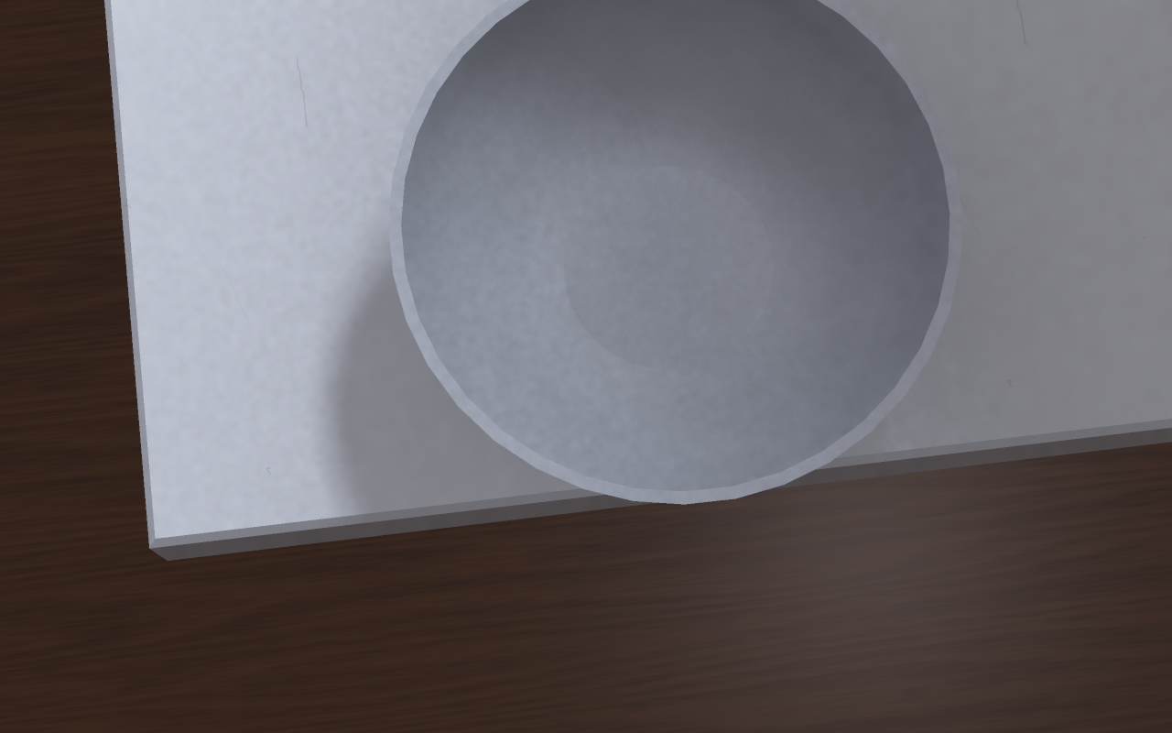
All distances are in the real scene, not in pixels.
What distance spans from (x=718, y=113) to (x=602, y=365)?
7.1 cm

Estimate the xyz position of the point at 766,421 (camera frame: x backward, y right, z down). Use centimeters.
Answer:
(-57.1, 4.4, 1.4)

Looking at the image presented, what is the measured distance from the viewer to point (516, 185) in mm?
588

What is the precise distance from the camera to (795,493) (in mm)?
1224

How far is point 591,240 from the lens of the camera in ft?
1.944

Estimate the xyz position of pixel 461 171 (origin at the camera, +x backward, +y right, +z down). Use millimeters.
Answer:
(-574, -31, -48)

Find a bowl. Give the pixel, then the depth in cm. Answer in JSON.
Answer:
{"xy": [675, 238], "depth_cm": 59.3}

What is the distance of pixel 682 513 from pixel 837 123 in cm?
65.7

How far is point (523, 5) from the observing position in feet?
1.829

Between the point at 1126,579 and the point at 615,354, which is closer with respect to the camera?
the point at 615,354

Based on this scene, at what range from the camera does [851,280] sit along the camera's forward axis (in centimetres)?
58.1

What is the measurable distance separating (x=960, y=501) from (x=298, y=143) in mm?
691

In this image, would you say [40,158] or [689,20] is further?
[40,158]

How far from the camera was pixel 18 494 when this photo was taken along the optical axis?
4.015 feet

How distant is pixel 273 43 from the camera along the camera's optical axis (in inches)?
23.91

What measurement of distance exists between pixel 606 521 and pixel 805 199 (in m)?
0.644

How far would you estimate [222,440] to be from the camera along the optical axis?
1.923 feet
